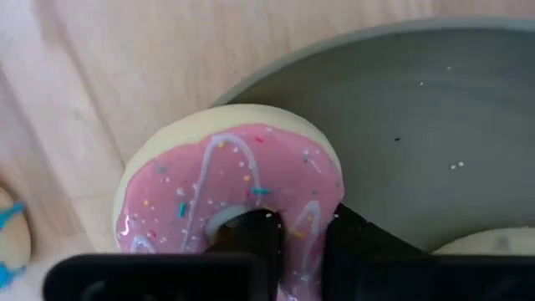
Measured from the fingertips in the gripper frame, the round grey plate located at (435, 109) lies 0.05 m to the right, 0.04 m up and 0.00 m back.
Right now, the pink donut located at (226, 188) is 0.04 m from the gripper tips.
